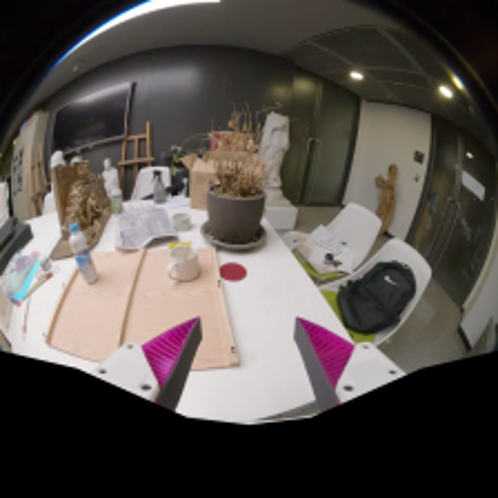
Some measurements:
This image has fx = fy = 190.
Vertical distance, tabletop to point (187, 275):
3 centimetres.
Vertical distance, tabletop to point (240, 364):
0 centimetres.
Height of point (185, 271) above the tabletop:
4 centimetres.
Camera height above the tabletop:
41 centimetres.
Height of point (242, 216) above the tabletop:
14 centimetres.
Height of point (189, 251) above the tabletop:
6 centimetres.
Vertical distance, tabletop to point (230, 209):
17 centimetres.
